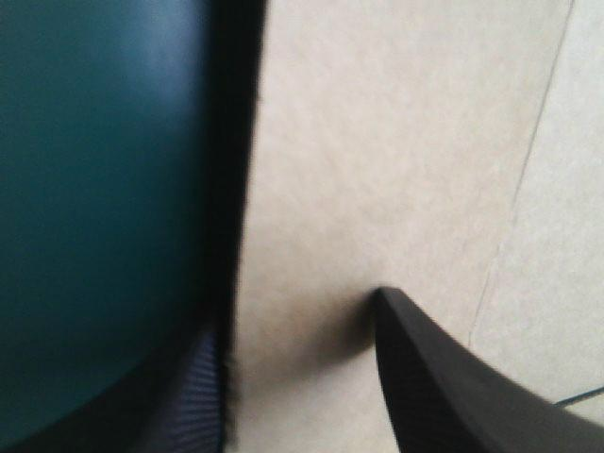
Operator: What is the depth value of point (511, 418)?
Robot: 6.5 centimetres
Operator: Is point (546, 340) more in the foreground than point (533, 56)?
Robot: no
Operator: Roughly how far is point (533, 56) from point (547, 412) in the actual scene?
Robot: 9.3 centimetres
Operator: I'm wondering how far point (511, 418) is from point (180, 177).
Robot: 8.0 centimetres
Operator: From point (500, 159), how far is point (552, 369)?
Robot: 11.6 centimetres
